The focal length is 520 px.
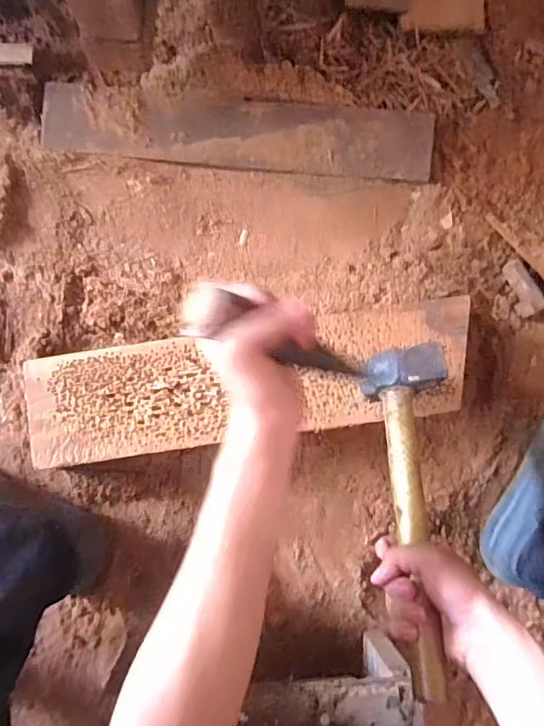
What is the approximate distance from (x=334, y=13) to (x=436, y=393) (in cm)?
51.5

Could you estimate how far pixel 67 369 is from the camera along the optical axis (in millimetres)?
561

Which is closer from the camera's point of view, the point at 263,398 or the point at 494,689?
the point at 263,398

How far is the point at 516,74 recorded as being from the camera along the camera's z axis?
692 millimetres

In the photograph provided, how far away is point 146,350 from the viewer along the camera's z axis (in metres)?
0.57

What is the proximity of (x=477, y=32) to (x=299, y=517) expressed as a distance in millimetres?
681

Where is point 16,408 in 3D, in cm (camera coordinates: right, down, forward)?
(-30.3, 5.4, 60.5)

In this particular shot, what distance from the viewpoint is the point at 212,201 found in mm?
641

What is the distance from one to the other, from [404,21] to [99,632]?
2.812 feet

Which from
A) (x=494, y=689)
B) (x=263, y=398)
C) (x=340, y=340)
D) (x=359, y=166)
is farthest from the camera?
(x=359, y=166)

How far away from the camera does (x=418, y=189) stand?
652mm

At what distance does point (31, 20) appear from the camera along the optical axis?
65.3cm

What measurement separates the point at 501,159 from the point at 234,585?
627 millimetres

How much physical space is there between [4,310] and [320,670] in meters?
0.58

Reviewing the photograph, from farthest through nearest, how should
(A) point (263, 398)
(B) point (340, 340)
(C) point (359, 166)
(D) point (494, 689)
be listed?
(C) point (359, 166) → (B) point (340, 340) → (D) point (494, 689) → (A) point (263, 398)

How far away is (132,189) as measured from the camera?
24.83 inches

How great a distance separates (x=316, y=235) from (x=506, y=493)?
39.5cm

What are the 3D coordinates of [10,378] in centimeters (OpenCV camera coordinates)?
(-31.2, 1.8, 60.8)

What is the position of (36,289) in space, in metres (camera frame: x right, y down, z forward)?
(-0.294, -0.092, 0.632)

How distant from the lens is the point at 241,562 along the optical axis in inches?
12.90

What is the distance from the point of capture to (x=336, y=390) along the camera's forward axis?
22.50 inches

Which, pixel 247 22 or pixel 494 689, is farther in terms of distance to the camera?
pixel 247 22
